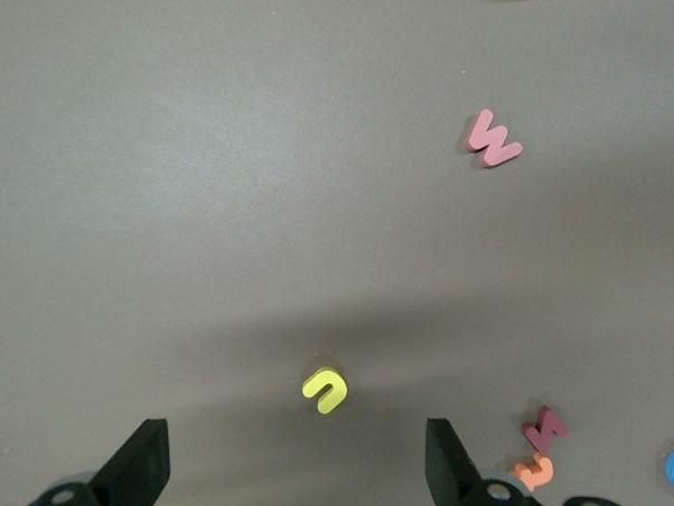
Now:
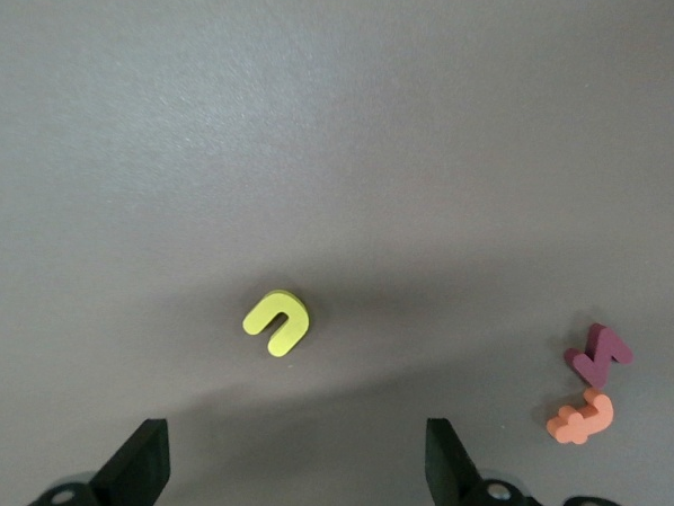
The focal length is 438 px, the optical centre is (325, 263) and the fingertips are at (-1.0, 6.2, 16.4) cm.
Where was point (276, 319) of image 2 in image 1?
[325, 388]
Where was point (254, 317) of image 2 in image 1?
[310, 385]
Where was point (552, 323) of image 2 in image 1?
[514, 403]
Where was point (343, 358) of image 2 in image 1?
[367, 418]
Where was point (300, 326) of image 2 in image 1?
[340, 394]
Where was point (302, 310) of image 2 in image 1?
[343, 383]
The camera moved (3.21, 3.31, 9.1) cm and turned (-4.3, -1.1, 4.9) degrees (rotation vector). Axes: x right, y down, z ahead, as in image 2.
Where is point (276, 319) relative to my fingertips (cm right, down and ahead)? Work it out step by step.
Same point in image 1: (325, 388)
Lens distortion: small
With the camera's turn undone = (325, 388) rotated by (4.3, 1.1, -4.9) degrees = (342, 352)
Disparity in x = 342 - 276 = 66 px
Pixels from centre = 342 - 325 = 17 px
Depth = (focal length * move right - pixels from centre * move ahead) / disparity = (438 * 3.21 - 17 * 9.1) / 66 = (1405.98 - 154.7) / 66 = 1251.28 / 66 = 19.0 cm
Right of the camera = (x - centre x) * depth / focal length = (276 - 325) * 19.0 / 438 = -2.1 cm
Down from the camera = (y - centre y) * depth / focal length = (319 - 263) * 19.0 / 438 = 2.4 cm
Offset = (right, down, depth) - fingertips = (-2.1, 2.4, 19.0) - (-1.0, 6.2, 16.4) = (-1.1, -3.8, 2.6) cm
Between the fingers? no
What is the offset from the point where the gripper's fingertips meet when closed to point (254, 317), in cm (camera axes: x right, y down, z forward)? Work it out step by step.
Same point in image 1: (310, 385)
Lens distortion: small
With the camera's turn undone = (310, 385) rotated by (4.3, 1.1, -4.9) degrees = (327, 351)
Disparity in x = 327 - 254 = 73 px
Pixels from centre = 327 - 325 = 2 px
Depth = (focal length * move right - pixels from centre * move ahead) / disparity = (438 * 3.21 - 2 * 9.1) / 73 = (1405.98 - 18.2) / 73 = 1387.78 / 73 = 19.0 cm
Right of the camera = (x - centre x) * depth / focal length = (254 - 325) * 19.0 / 438 = -3.1 cm
Down from the camera = (y - centre y) * depth / focal length = (317 - 263) * 19.0 / 438 = 2.3 cm
Offset = (right, down, depth) - fingertips = (-3.1, 2.3, 19.0) - (-1.0, 6.2, 16.4) = (-2.1, -3.9, 2.6) cm
Between the fingers? no
